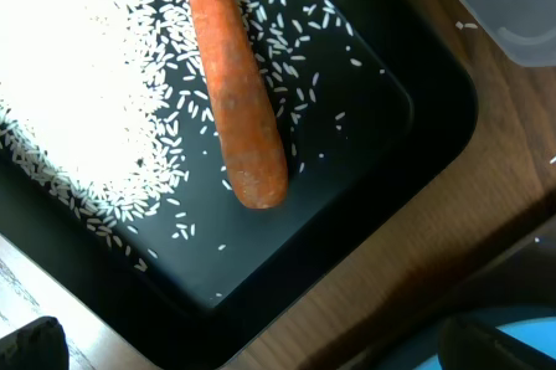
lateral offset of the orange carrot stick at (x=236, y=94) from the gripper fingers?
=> left 0.5cm
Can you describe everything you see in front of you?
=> I see a black tray holding a carrot and a lot of scattered white rice, with a bright glare washing out the upper left. The tray is on a brown wood-grain surface, with a few stray grains of rice nearby. A translucent item is partly visible at the upper right, something blue is at the lower right, and dark gripper tips show at the bottom corners.
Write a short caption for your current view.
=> Carrot and scattered rice in a black tray
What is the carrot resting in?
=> The carrot is resting in a black tray, among scattered grains of rice.
